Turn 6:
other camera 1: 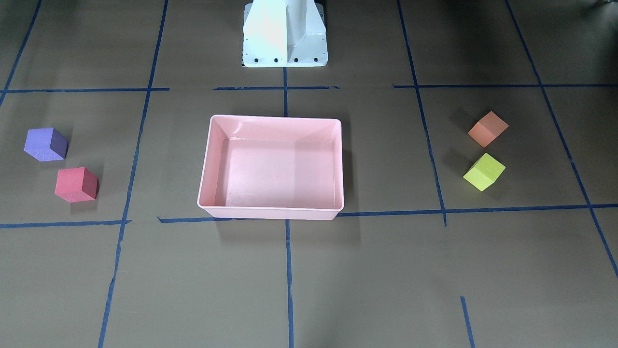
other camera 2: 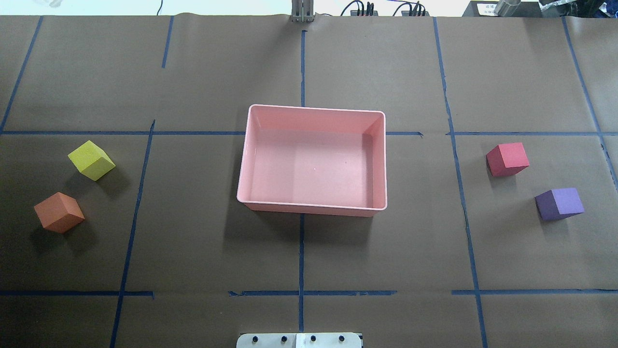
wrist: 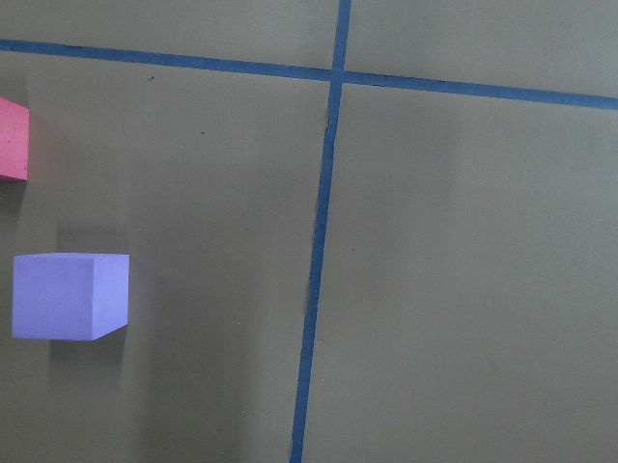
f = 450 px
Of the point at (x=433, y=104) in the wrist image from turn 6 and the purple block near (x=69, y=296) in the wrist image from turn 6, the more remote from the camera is the point at (x=433, y=104) in the wrist image from turn 6.
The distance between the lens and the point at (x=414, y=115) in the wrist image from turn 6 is 380 millimetres.
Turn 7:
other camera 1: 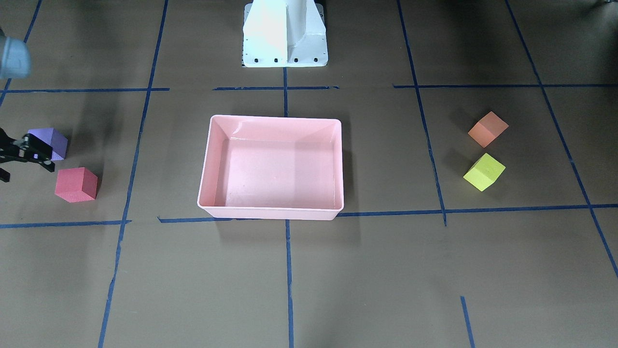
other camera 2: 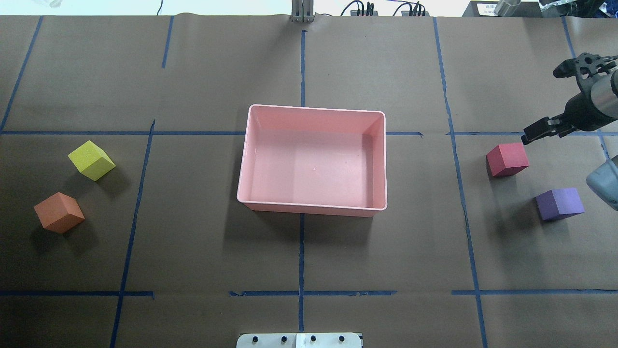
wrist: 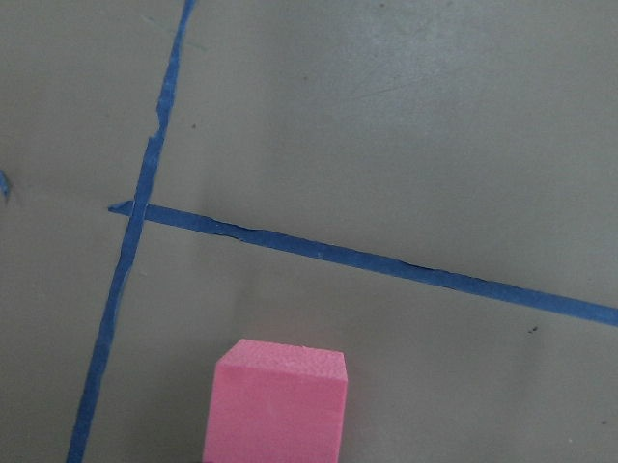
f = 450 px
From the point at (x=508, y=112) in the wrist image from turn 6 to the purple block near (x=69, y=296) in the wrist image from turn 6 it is 376 millimetres.
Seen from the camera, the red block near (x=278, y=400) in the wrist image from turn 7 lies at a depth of 195 millimetres.
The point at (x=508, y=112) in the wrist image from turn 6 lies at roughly 379 millimetres from the camera.
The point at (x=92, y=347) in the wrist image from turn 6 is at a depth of 382 millimetres.
